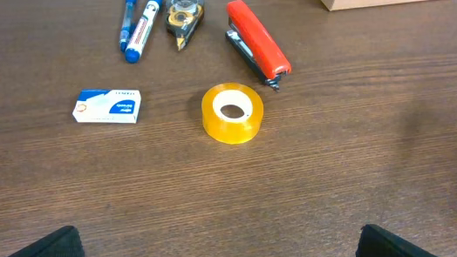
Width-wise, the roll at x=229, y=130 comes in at 5.1cm.
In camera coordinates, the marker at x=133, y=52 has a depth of 28.8cm.
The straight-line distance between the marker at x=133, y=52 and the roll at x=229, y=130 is 13.7cm.
